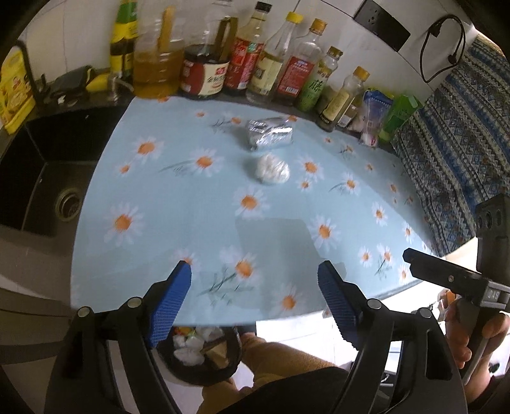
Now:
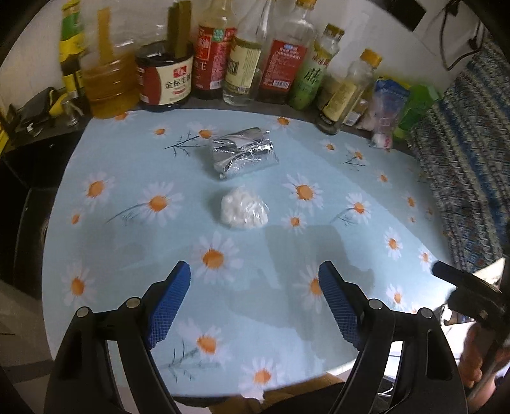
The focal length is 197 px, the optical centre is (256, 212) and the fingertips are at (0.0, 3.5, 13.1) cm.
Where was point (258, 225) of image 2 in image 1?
[282, 181]
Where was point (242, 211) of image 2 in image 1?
[274, 167]
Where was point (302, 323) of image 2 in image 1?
[316, 257]
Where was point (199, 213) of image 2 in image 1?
[237, 171]
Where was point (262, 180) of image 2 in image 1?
[280, 155]
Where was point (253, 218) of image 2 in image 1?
[280, 174]
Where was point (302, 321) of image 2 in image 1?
[316, 256]
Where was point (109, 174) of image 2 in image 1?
[159, 138]
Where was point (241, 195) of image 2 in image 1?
[273, 156]
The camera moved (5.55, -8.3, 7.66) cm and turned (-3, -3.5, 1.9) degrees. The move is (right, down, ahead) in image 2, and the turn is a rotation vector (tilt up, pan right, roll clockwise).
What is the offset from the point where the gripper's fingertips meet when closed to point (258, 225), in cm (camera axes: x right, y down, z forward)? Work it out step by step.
In image 1: (282, 181)
Lens distortion: small
With the camera's turn undone = (282, 181) rotated by (3, 3.5, -1.9) degrees = (293, 169)
Shift in y = 169 - 225 = -56 px
Pixels from centre = 169 - 212 = -43 px
Depth = (focal length * move down - pixels from centre * move ahead) / shift = (197 * (-8.3) - (-43) * 7.66) / (-56) = (-1635.1 - (-329.38)) / (-56) = -1305.72 / (-56) = 23.3 cm
Right of the camera = (x - centre x) * depth / focal length = (258 - 256) * 23.3 / 197 = 0.2 cm
Down from the camera = (y - centre y) * depth / focal length = (225 - 212) * 23.3 / 197 = 1.5 cm
From the fingertips = (right, down, depth) - fingertips = (0.2, 1.5, 23.3) - (0.0, 3.5, 13.1) = (0.2, -2.0, 10.2) cm
If I closed now, would that point be between the fingertips? no
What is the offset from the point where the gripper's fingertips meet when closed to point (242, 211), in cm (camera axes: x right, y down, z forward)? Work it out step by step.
In image 1: (274, 167)
Lens distortion: small
With the camera's turn undone = (274, 167) rotated by (3, 3.5, -1.9) degrees = (285, 155)
Shift in y = 155 - 211 = -56 px
Pixels from centre = 155 - 212 = -57 px
Depth = (focal length * move down - pixels from centre * move ahead) / shift = (197 * (-8.3) - (-57) * 7.66) / (-56) = (-1635.1 - (-436.62)) / (-56) = -1198.48 / (-56) = 21.4 cm
Right of the camera = (x - centre x) * depth / focal length = (242 - 256) * 21.4 / 197 = -1.5 cm
Down from the camera = (y - centre y) * depth / focal length = (211 - 212) * 21.4 / 197 = -0.1 cm
From the fingertips = (right, down, depth) - fingertips = (-1.5, -0.1, 21.4) - (0.0, 3.5, 13.1) = (-1.5, -3.6, 8.3) cm
If I closed now, would that point be between the fingertips? no
